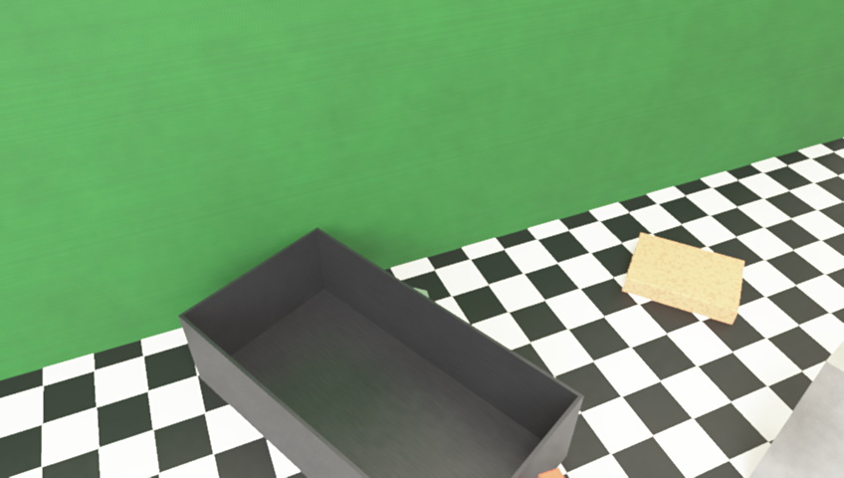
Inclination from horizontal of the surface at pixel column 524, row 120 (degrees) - 90 deg
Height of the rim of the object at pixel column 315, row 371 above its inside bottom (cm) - 6.6 cm
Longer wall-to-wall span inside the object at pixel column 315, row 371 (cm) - 23.8 cm
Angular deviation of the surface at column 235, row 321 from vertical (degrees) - 0 deg
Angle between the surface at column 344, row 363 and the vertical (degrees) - 90 deg
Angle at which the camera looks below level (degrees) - 41 deg
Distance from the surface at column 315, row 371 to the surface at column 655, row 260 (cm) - 30.8 cm
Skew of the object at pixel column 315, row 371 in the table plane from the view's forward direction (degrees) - 49 deg
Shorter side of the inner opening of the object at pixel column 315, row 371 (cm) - 12.2 cm
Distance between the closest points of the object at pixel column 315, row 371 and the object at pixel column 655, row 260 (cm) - 16.8 cm
